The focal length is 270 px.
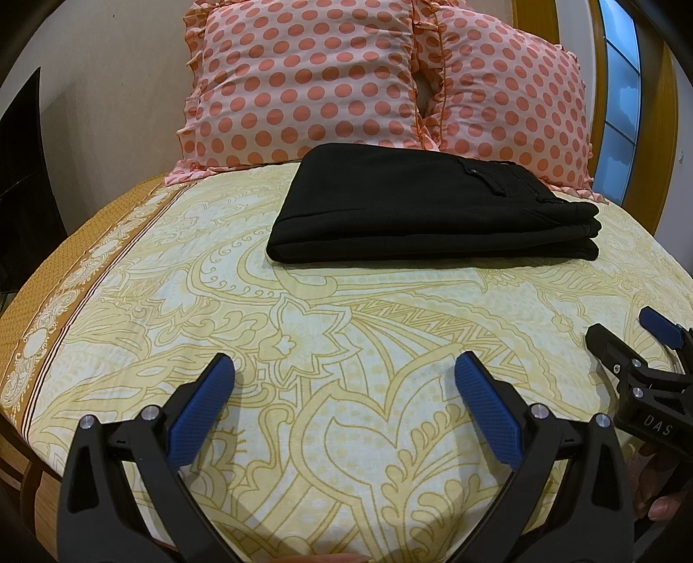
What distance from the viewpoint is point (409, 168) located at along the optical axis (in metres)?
0.284

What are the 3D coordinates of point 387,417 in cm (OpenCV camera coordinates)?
(1.7, 5.5, 9.8)

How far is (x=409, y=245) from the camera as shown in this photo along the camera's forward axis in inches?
6.70

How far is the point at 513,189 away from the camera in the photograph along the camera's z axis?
0.822 ft

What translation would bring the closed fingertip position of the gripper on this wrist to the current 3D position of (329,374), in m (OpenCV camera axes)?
(-0.007, 0.006, -0.016)

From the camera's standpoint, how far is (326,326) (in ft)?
0.450

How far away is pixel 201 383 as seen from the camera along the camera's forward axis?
0.271ft

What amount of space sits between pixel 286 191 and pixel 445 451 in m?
0.292

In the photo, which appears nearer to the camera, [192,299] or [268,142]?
[192,299]

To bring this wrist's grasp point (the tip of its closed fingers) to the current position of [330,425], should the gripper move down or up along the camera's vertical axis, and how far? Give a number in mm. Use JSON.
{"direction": "down", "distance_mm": 22}

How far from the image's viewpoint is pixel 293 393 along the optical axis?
0.107 metres

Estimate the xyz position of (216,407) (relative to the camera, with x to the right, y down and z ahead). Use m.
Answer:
(-0.051, 0.048, 0.087)

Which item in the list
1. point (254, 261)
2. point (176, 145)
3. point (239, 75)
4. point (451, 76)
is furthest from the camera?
point (176, 145)

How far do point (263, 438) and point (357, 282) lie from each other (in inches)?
4.16

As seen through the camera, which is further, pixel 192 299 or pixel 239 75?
pixel 239 75

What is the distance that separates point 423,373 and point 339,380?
3.8 centimetres

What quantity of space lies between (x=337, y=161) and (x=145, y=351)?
0.869 feet

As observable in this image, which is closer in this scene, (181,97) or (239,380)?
(239,380)

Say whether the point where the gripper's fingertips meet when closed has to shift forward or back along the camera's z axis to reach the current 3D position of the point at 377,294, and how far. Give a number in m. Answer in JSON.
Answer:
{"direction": "forward", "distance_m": 0.025}

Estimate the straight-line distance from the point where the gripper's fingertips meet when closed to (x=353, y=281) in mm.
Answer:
51

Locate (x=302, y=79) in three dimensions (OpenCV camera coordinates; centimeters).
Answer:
(-7.1, -34.0, 34.3)

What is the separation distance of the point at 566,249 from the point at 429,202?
0.476ft

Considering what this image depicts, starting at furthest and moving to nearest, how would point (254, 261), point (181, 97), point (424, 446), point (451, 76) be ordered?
point (181, 97) > point (451, 76) > point (254, 261) > point (424, 446)

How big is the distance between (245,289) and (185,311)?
42 mm

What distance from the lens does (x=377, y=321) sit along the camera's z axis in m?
0.140

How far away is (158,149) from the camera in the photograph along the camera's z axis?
487 mm

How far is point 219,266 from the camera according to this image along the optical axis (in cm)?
17.9
